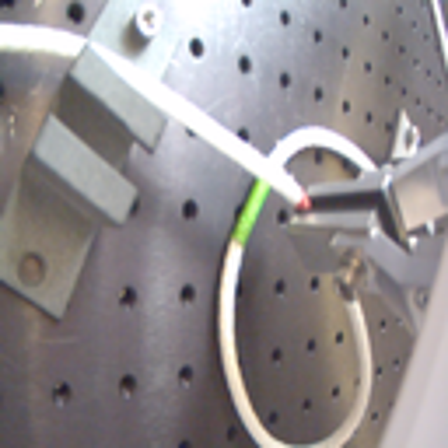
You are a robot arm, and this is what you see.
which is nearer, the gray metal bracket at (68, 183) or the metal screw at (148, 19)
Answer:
The gray metal bracket.
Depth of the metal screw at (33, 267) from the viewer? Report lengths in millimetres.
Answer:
About 108mm.
